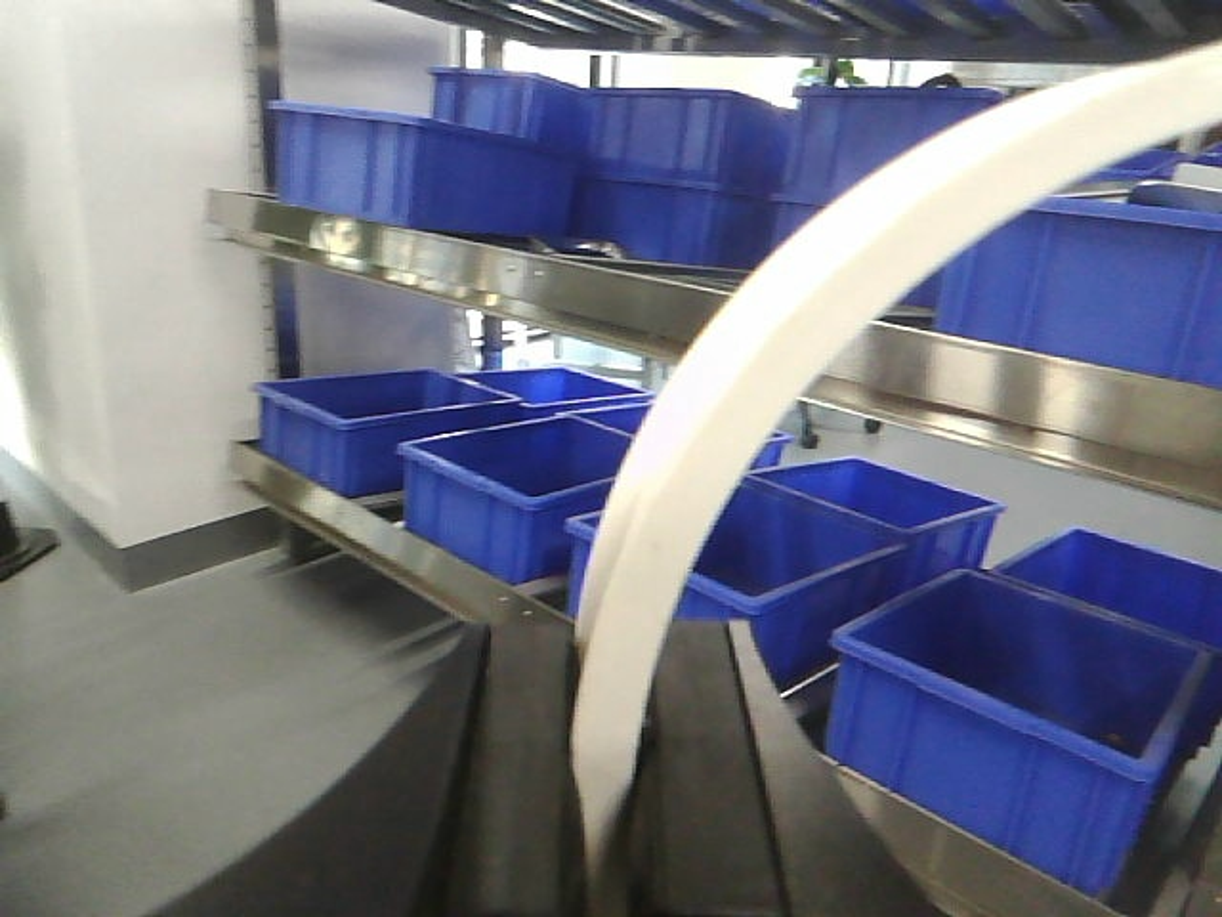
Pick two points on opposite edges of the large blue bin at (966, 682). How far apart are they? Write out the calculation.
Physical span ≈ 37.7 cm
Edge pixels: (850, 624), (1161, 780)
Span in pixels = sqrt((1161 - 850)^2 + (780 - 624)^2) = 348 px
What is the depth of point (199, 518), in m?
2.182
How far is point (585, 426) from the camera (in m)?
2.014
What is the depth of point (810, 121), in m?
1.302
